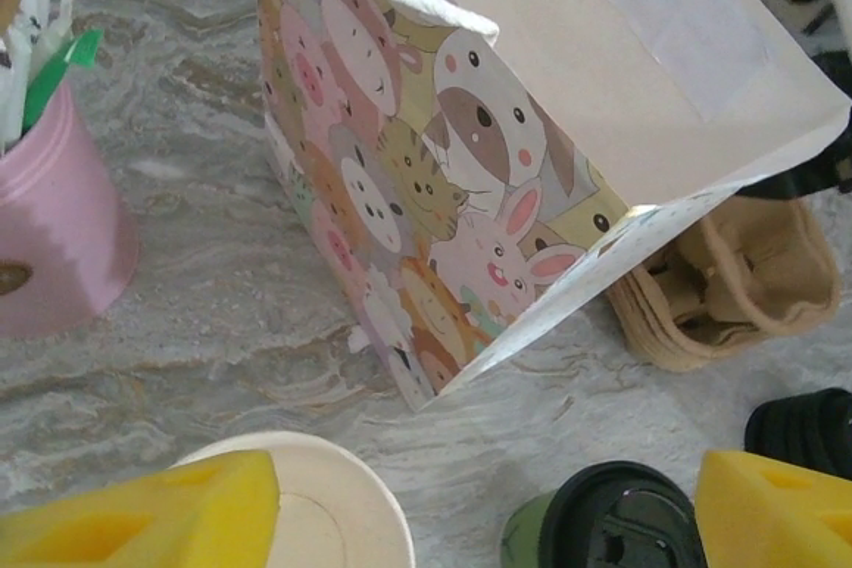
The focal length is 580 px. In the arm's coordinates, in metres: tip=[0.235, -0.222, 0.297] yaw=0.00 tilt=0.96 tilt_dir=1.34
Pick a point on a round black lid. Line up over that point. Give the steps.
Round black lid: at (626, 564)
Spot straight below the gripper: (378, 522)
Error right in the picture ~ 0.117 m
Error up in the picture ~ -0.012 m
Picture right, in the arm's axes = (cos(yaw), sin(yaw)) = (cos(0.00), sin(0.00)) = (1.000, 0.000)
Picture up, in the arm's axes = (-sin(yaw), cos(yaw)) = (0.000, 1.000)
Move = error right * picture right + error up * picture up = 0.117 * (1.000, 0.000) + (-0.012) * (0.000, 1.000) = (0.117, -0.012) m
Goal = tip + move = (0.235, -0.222) + (0.117, -0.012) = (0.352, -0.234) m
Length of the move = sqrt(0.117**2 + (-0.012)**2) = 0.118 m
Already lined up (within 0.02 m)? 0.118 >= 0.02, so no
